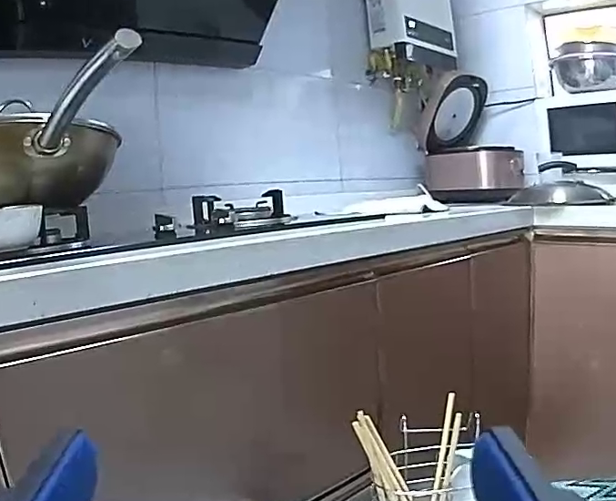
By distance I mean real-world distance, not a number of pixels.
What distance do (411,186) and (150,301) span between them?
140.0 centimetres

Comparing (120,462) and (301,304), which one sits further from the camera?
(301,304)

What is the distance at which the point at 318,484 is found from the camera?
0.76 metres

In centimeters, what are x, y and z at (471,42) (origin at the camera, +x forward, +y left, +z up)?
(184.8, -58.8, 74.6)

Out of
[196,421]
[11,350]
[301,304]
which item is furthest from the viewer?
[301,304]

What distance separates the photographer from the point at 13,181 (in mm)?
627

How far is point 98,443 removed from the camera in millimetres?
522

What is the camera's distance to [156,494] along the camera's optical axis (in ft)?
1.87

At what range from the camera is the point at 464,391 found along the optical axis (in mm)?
1047

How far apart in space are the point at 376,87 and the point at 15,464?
1.53m

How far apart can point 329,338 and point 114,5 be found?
29.66 inches

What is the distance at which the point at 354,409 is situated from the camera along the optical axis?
2.648 ft

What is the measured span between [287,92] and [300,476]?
1.04m

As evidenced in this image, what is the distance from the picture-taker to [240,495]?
65.9 centimetres

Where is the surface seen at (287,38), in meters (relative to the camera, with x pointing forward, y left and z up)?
(1.460, 0.051, 0.581)

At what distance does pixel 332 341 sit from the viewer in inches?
30.25

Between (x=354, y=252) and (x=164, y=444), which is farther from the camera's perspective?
(x=354, y=252)

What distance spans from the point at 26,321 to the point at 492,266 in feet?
2.96

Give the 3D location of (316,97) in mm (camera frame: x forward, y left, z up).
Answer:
(1533, -25, 431)

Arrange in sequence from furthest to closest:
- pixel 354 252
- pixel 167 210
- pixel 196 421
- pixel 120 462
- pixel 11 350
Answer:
pixel 167 210
pixel 354 252
pixel 196 421
pixel 120 462
pixel 11 350

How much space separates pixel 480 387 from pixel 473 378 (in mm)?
41

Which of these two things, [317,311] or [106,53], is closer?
[106,53]

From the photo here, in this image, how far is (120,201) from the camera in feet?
3.73
